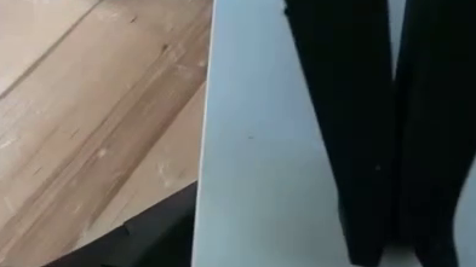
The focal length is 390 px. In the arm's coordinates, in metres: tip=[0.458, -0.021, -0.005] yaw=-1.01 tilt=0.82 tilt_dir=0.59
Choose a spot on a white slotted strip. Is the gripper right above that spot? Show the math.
White slotted strip: at (270, 149)
Spot straight below the gripper: (333, 194)
Error right in the image ≈ -0.014 m
Error up in the image ≈ -0.002 m
Image right, in the arm's axes = (cos(yaw), sin(yaw)) = (cos(-1.01), sin(-1.01)) = (0.532, -0.847)
Image up, in the arm's axes = (-sin(yaw), cos(yaw)) = (0.847, 0.532)
Move = error right × image right + error up × image up = -0.014 × (0.532, -0.847) + (-0.002) × (0.847, 0.532) = (-0.009, 0.011) m
Target = tip + move = (0.458, -0.021) + (-0.009, 0.011) = (0.449, -0.010) m
Length of the move = √((-0.009)² + 0.011²) = 0.014 m
Lined up (within 0.02 m)? 0.014 < 0.02, so yes
